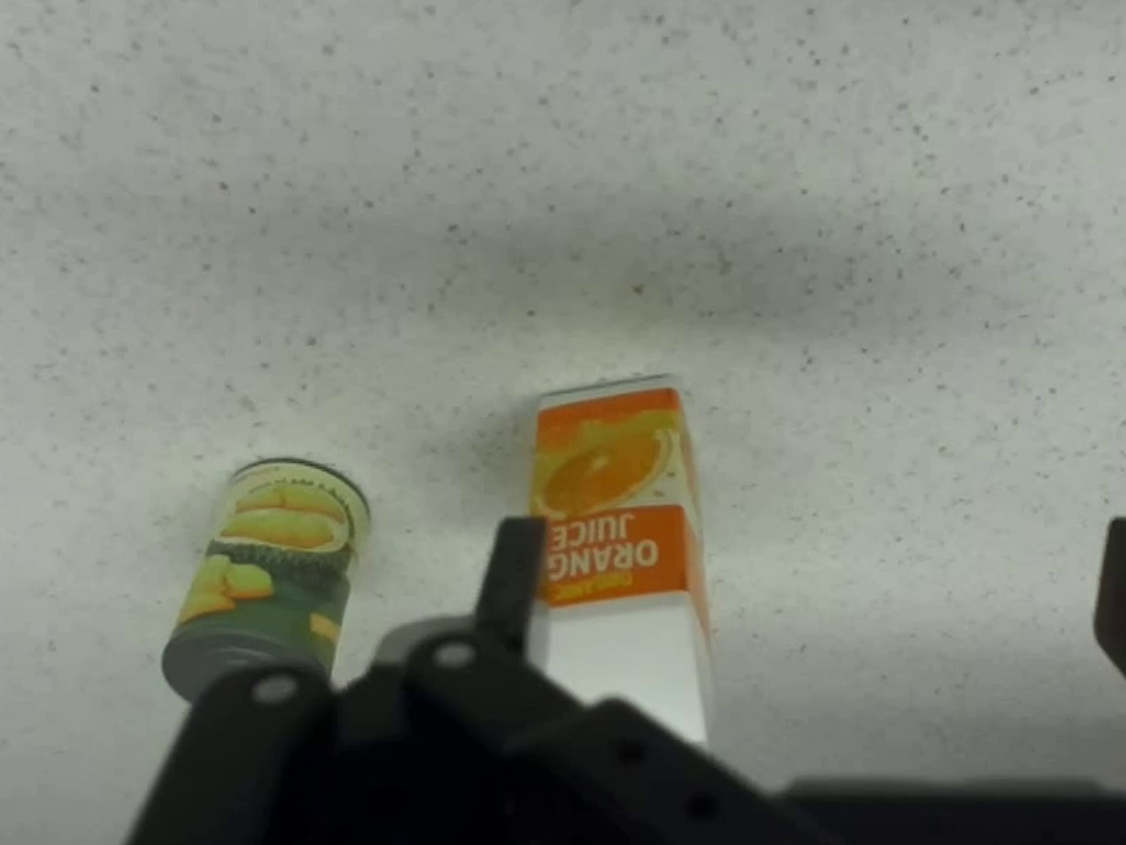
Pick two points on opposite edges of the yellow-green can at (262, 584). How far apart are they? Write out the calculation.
Physical span: about 4.0 cm
Edge pixels: (202, 562), (343, 615)
Apparent span = sqrt((343 - 202)^2 + (615 - 562)^2) = 151 px
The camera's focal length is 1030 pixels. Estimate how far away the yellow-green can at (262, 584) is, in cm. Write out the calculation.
Distance = focal length * physical span / apparent span = 1030 * 4.0 / 151 = 27.3 cm
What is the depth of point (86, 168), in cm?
23.7
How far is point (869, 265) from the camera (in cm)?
25.2
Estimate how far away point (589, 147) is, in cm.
23.1
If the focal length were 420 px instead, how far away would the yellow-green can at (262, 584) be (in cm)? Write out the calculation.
Distance = focal length * physical span / apparent span = 420 * 4.0 / 151 = 11.1 cm
